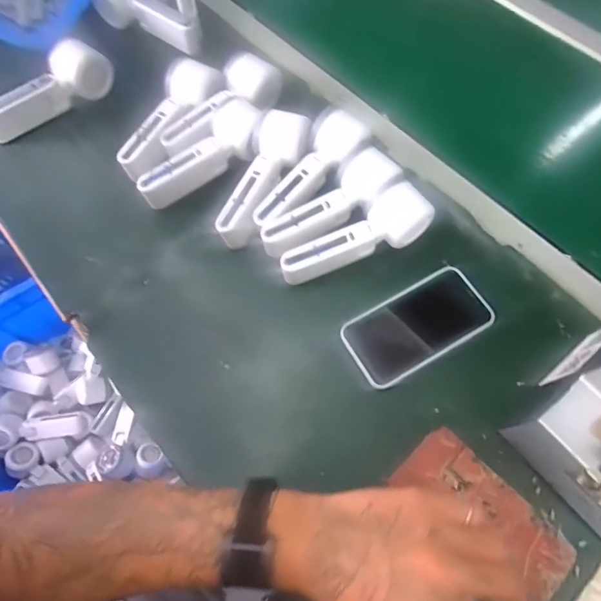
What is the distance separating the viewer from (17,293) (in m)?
0.84

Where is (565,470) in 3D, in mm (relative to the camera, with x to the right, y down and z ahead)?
(206, 132, 329)

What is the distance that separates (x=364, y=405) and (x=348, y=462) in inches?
2.11

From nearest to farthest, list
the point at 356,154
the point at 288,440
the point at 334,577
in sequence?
the point at 334,577, the point at 288,440, the point at 356,154

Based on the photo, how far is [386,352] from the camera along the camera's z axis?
41.9 cm

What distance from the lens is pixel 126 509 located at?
0.29m

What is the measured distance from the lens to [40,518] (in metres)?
0.28

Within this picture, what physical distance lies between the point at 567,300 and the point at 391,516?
0.973 feet

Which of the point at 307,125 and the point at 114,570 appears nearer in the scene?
the point at 114,570

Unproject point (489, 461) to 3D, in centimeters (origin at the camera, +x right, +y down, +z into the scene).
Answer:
(17.1, 14.6, 38.5)

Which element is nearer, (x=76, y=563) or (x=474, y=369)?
(x=76, y=563)

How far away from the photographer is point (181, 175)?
1.542 feet

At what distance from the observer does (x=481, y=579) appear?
0.797ft

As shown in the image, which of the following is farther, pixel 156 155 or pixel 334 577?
pixel 156 155

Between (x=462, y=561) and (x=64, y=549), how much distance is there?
0.820 ft

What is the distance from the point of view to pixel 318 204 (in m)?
0.44

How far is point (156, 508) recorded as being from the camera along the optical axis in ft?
0.96

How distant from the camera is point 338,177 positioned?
45.5cm

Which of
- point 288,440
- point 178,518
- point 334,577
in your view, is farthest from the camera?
point 288,440

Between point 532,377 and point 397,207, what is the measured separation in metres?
0.21

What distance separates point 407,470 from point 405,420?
2.21 inches

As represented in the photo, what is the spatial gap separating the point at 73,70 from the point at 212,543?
539 mm

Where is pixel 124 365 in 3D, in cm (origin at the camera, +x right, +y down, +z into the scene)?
(-17.0, 6.3, 41.1)
